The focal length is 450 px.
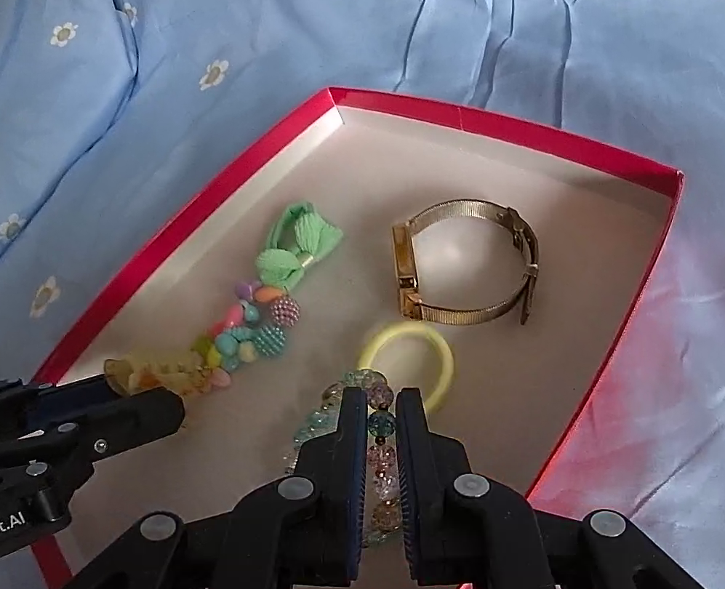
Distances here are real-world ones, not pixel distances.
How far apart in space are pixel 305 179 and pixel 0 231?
0.506 meters

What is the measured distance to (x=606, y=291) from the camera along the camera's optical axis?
14.9 centimetres

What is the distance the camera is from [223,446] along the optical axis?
0.166 m

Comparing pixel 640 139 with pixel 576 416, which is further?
pixel 640 139

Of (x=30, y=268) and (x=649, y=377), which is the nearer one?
(x=649, y=377)

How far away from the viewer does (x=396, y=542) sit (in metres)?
0.124

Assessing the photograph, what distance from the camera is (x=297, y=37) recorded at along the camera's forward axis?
0.399 metres

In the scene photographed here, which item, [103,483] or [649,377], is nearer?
[649,377]

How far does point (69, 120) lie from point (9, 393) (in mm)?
560

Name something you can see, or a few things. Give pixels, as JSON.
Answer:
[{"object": "glass-bead bracelet", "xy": [378, 462]}]

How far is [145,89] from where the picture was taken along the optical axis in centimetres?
55.3

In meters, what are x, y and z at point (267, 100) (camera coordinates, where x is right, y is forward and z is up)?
(-0.088, 0.378, 0.178)

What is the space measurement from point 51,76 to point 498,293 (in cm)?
71.4

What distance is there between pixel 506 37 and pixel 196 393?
0.323m

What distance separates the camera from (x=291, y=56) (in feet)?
1.316

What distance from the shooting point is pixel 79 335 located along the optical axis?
20.2 centimetres

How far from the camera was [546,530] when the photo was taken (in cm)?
6.5

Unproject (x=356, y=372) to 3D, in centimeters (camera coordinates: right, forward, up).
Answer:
(-0.2, 16.0, -2.8)
